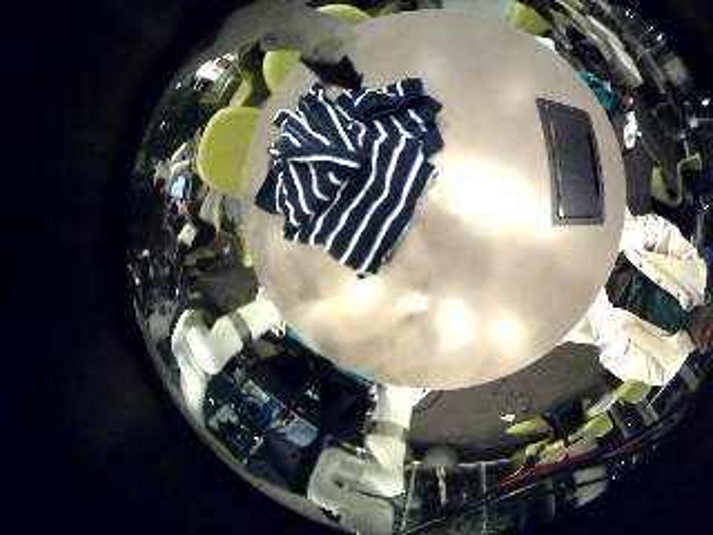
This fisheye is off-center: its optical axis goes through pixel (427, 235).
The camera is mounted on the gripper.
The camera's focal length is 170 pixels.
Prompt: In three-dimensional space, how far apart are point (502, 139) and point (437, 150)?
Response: 104 mm.

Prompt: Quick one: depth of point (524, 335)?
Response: 257 mm.

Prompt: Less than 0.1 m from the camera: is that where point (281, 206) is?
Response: No.

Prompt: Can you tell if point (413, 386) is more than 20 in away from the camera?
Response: No.

